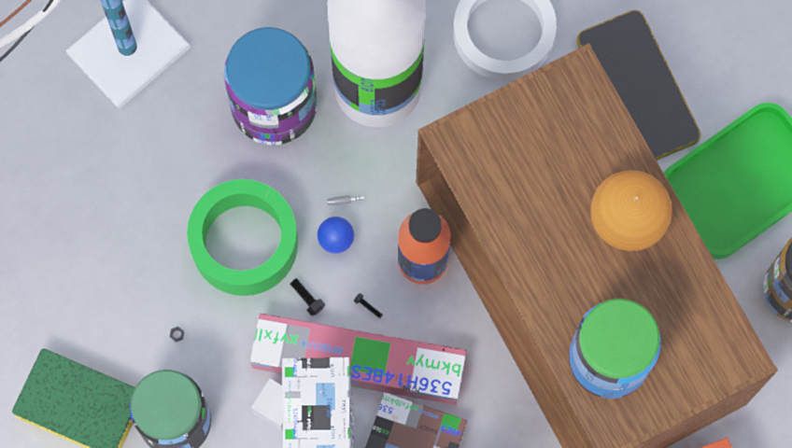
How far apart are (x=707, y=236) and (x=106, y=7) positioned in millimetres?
621

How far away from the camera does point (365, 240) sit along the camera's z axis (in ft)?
7.252

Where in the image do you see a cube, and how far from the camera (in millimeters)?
(270, 404), 2137 millimeters

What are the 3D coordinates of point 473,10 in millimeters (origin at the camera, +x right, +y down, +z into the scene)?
(77, -214, 2267)

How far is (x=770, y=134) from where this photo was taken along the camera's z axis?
87.99 inches

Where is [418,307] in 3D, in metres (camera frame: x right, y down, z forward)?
(0.022, 0.081, 2.194)

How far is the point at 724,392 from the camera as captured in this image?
1990 millimetres

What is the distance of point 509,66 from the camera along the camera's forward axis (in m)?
2.229

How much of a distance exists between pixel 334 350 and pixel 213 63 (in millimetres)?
326

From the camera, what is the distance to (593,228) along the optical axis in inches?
79.79

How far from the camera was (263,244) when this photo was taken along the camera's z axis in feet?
7.248

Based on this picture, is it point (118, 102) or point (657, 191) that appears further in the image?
point (118, 102)

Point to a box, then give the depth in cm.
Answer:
(366, 357), 214.4 cm

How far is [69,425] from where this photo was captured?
2132 millimetres

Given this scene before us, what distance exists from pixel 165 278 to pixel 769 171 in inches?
23.66

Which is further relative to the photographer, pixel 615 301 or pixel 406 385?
pixel 406 385

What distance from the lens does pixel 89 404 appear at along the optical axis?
2.136 metres

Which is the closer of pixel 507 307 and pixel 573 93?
pixel 573 93

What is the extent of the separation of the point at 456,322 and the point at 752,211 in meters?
0.311
